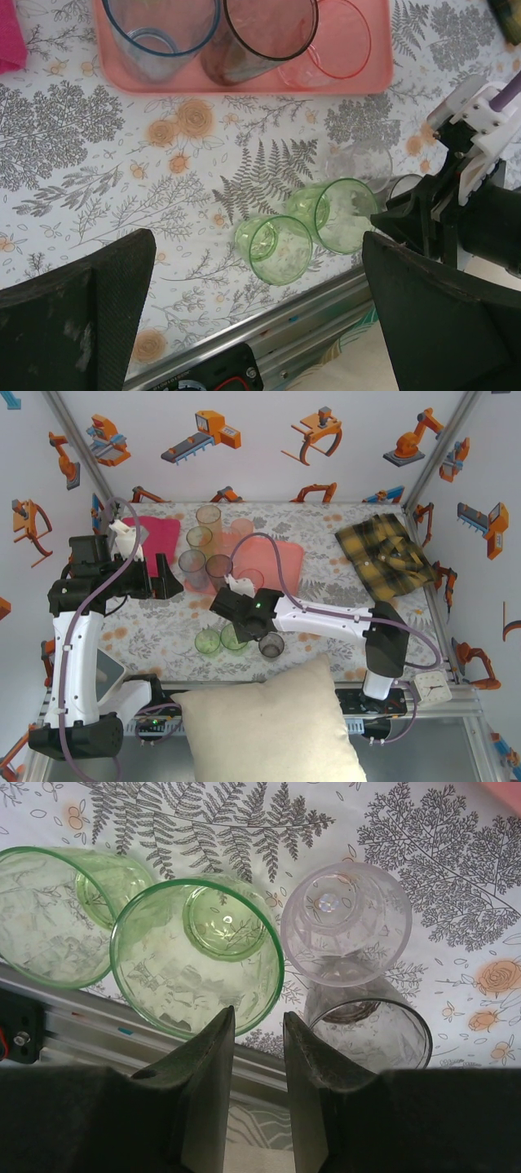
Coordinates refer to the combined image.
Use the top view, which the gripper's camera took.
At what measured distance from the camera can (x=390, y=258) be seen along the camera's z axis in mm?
117

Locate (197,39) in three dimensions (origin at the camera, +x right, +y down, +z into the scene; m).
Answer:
(-0.055, -0.136, 0.290)

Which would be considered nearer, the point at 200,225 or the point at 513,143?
the point at 200,225

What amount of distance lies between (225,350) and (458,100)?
0.360 m

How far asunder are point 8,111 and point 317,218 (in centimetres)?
33.6

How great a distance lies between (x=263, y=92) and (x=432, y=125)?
0.235m

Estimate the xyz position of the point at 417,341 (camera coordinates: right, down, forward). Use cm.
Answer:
(4.5, 4.2, 9.7)

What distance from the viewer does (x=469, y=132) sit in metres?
0.209

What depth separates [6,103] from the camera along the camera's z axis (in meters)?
0.320

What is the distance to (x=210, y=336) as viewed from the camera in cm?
41.0

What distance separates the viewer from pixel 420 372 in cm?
9.5

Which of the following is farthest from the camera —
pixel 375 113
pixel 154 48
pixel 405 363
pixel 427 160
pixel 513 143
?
pixel 513 143

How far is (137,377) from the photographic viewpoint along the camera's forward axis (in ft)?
1.244

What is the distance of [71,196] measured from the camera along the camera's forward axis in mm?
345

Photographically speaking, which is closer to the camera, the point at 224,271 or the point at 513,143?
the point at 224,271

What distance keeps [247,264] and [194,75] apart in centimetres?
23.4

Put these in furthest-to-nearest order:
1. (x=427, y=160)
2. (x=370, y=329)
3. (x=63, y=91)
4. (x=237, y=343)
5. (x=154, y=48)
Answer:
(x=427, y=160) → (x=237, y=343) → (x=370, y=329) → (x=154, y=48) → (x=63, y=91)

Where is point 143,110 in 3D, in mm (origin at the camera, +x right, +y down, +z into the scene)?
(-129, -94, 368)

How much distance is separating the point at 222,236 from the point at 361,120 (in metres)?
0.253

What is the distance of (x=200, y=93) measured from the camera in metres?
0.388

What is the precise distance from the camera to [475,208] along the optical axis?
25.4 centimetres

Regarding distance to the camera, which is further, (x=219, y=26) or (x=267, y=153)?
(x=267, y=153)

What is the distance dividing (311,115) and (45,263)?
1.160ft
